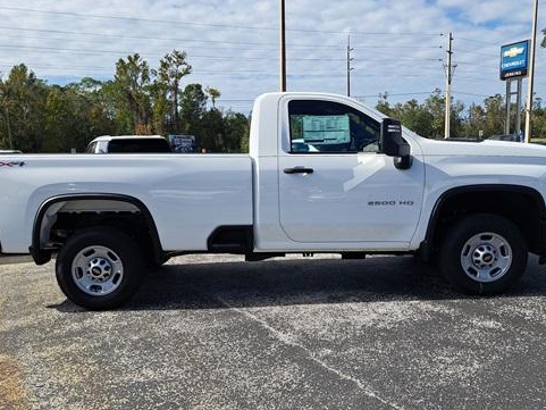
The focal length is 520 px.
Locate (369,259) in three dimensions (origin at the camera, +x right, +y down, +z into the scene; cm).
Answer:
(131, 74, 713)

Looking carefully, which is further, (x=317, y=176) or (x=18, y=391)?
(x=317, y=176)

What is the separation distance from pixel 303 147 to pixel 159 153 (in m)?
1.37

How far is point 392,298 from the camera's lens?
5.28 metres

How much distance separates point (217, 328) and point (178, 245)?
92cm

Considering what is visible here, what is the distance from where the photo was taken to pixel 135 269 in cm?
494

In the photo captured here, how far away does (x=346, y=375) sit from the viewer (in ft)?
11.6

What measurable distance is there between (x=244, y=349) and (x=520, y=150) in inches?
129

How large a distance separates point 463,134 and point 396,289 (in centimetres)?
6570

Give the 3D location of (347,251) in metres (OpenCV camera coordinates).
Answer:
(0.73, 0.46, 5.12)

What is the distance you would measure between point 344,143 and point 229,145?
2019 inches

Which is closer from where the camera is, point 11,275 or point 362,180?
point 362,180

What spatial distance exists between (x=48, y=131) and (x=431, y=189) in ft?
179

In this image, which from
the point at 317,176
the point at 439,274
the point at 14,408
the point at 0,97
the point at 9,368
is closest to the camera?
the point at 14,408

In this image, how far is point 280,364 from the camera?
148 inches

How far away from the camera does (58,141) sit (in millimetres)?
54480

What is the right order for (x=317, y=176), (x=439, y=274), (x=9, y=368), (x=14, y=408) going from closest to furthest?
1. (x=14, y=408)
2. (x=9, y=368)
3. (x=317, y=176)
4. (x=439, y=274)

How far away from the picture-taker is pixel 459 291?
5301mm

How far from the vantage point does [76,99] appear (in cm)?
6643

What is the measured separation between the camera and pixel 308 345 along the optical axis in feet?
13.3

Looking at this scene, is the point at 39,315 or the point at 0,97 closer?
the point at 39,315

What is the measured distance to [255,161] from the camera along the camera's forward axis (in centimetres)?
495

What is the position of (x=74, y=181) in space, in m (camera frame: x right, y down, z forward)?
(-1.79, -0.21, 4.72)
